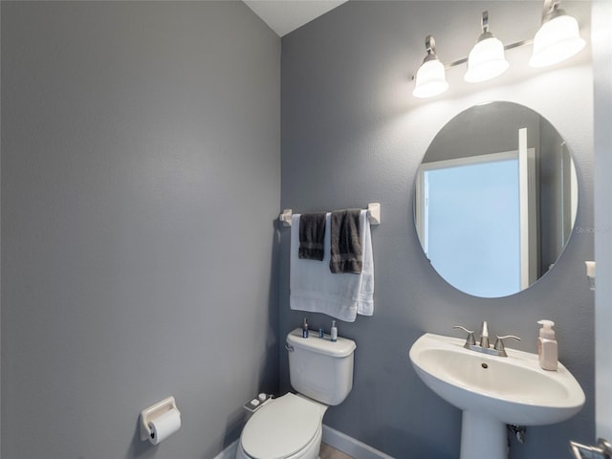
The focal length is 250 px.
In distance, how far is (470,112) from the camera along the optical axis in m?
1.17

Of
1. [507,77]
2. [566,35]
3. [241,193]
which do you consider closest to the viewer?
[566,35]

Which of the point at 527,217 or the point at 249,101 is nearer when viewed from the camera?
the point at 527,217

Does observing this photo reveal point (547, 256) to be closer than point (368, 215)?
Yes

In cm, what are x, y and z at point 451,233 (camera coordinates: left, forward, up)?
(-70, 122, -2)

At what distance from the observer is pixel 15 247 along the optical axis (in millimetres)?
776

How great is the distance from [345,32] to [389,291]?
1.54 m

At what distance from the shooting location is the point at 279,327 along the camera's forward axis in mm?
1779

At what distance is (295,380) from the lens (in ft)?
5.01

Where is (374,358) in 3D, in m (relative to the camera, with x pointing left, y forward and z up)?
(-0.38, 1.42, -0.72)

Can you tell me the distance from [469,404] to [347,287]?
70 cm

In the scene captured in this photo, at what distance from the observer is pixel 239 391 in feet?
4.89

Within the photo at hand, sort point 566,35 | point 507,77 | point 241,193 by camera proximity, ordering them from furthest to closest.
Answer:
point 241,193 > point 507,77 > point 566,35

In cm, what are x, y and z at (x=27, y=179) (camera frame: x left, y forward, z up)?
(88, 80, 16)

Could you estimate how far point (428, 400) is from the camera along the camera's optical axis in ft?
4.10

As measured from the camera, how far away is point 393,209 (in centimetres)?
136

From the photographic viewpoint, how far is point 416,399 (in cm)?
129

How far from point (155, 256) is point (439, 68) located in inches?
59.6

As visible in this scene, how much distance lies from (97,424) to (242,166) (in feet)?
4.25

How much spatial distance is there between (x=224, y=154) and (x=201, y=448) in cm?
153

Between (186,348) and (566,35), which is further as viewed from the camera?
(186,348)

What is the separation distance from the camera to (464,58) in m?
1.15

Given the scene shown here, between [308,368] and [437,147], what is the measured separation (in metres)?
1.38
